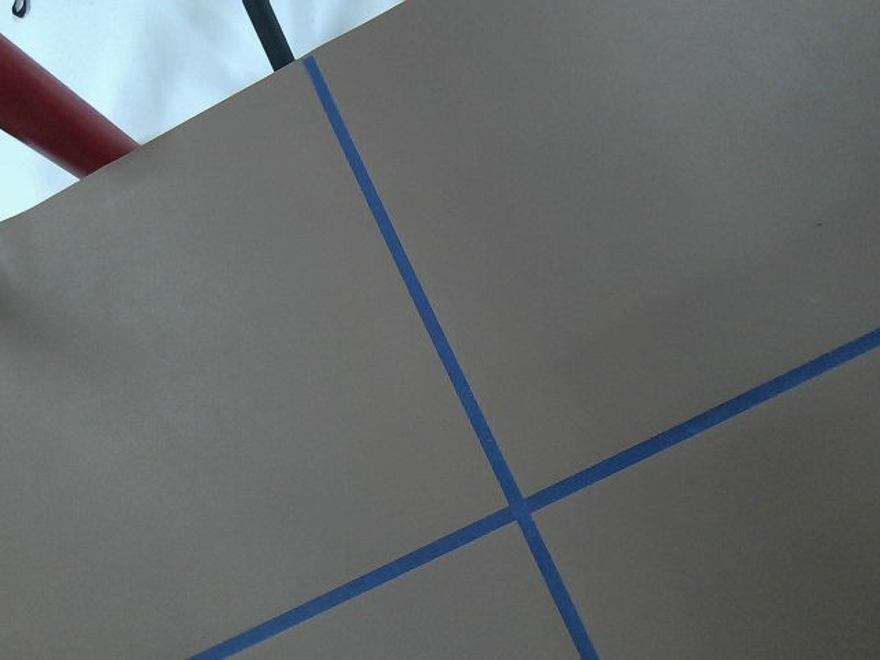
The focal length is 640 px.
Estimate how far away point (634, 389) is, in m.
0.41
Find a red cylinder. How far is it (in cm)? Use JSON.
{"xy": [41, 113], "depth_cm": 52.5}
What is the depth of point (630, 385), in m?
0.41
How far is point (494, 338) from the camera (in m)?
0.44
